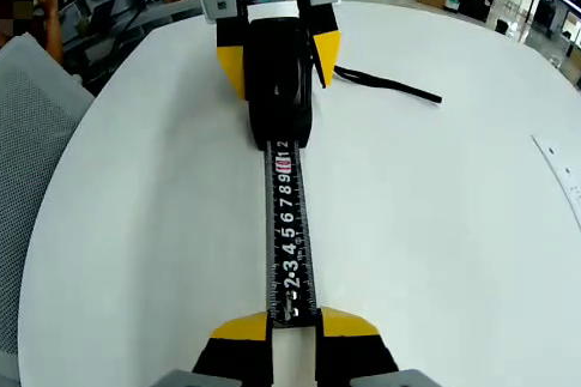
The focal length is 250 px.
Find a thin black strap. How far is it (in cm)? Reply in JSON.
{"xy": [358, 77], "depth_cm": 23.8}
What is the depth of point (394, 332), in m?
0.118
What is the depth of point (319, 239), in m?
0.150
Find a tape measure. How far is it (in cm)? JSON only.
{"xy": [291, 304], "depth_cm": 11.8}
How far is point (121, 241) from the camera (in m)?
0.149
